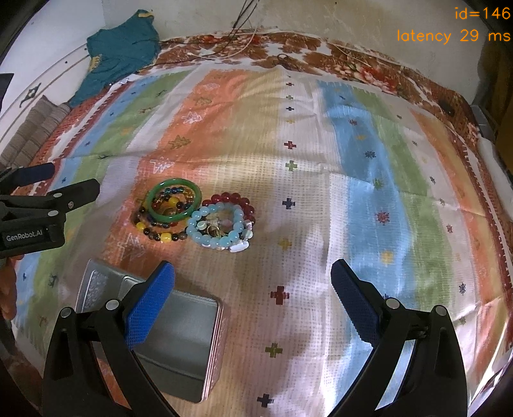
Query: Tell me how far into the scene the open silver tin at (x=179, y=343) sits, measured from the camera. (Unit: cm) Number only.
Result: 15.6
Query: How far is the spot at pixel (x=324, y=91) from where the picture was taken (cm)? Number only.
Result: 41.7
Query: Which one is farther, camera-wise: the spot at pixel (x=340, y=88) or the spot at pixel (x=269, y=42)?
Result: spot at pixel (x=269, y=42)
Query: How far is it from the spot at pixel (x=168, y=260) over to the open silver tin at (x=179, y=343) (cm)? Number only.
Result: 9.7
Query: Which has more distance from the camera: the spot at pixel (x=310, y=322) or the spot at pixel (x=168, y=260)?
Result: spot at pixel (x=168, y=260)
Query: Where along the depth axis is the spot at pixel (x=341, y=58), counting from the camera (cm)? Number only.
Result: 53.3
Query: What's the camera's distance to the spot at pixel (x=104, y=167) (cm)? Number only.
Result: 25.9
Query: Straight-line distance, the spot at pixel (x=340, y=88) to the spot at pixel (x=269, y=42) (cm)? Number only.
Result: 41.3
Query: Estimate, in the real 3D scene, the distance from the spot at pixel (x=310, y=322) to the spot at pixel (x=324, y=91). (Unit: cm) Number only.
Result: 50.0
